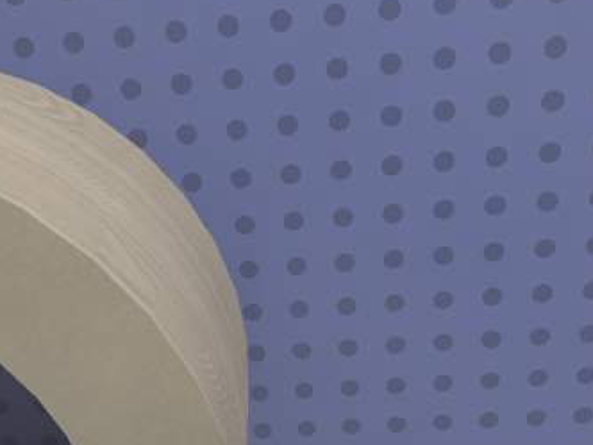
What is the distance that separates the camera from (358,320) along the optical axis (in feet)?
0.516

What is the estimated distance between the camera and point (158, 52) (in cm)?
14.1

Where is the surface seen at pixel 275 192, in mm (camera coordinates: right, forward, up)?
(-4, 149, 5)

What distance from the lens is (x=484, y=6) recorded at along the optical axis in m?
0.141

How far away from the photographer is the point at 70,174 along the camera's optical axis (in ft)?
0.381

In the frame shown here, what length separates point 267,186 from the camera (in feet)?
0.488

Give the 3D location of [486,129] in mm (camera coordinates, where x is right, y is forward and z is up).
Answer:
(29, 147, 14)

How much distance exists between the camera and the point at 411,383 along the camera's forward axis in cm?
16.2

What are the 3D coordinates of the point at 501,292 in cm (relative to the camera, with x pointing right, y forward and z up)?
(3.4, 15.7, -1.2)

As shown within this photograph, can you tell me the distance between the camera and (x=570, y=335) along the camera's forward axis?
6.29 inches

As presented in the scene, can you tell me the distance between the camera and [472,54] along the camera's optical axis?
0.143m

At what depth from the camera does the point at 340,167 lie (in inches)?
5.83
